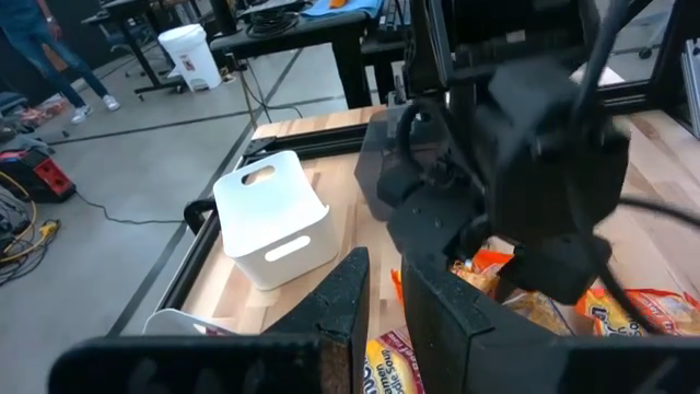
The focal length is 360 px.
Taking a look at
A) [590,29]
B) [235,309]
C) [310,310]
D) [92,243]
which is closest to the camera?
[310,310]

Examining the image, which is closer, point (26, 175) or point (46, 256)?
point (46, 256)

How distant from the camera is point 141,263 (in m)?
1.900

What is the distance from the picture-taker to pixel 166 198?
2342 mm

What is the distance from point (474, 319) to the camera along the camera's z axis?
0.063m

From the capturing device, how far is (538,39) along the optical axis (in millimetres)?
187

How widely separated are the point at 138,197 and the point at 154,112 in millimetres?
1609

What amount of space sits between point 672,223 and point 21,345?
2.371m

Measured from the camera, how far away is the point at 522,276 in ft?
0.810

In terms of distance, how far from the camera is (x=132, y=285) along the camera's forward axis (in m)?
1.780

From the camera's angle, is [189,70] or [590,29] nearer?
[590,29]

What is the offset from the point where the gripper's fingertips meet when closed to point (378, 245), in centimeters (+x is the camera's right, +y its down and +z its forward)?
(2.5, 4.2, 36.9)

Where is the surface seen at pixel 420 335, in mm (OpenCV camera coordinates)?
(16, 32, 84)

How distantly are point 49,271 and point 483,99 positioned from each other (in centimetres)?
261.1

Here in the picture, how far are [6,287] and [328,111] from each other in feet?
7.401

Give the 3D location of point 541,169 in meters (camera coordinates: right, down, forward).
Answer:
(0.084, -0.014, 0.156)

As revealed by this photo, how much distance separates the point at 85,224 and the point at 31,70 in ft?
9.908

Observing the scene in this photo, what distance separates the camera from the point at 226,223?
45.4 cm

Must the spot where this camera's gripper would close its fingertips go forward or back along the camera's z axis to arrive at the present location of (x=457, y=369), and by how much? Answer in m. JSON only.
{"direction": "back", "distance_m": 0.046}

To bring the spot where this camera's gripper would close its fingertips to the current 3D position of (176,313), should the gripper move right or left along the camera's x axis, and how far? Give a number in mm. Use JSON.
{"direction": "left", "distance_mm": 190}

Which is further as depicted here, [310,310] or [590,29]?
[590,29]

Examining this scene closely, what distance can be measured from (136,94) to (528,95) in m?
5.025

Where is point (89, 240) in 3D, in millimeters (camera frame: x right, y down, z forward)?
(-1638, 248, 2174)

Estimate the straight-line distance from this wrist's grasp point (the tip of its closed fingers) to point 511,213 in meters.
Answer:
0.090

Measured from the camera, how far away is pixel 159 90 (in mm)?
4165

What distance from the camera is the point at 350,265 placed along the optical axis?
90 millimetres

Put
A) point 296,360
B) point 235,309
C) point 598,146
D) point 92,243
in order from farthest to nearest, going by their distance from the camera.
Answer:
point 92,243, point 235,309, point 598,146, point 296,360
